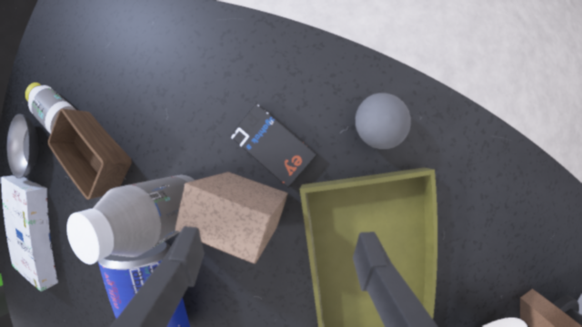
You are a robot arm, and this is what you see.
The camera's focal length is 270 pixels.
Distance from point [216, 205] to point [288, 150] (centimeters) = 8
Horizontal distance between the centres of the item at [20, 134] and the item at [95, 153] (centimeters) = 18
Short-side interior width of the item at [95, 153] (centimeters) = 4
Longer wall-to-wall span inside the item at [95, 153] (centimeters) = 9
